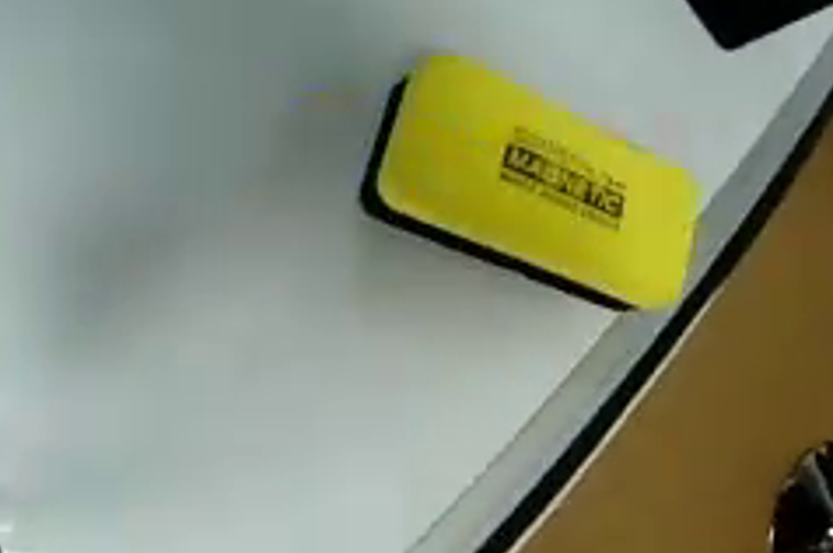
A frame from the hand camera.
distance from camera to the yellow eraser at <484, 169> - 21.5 cm
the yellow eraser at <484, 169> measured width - 5.2 cm
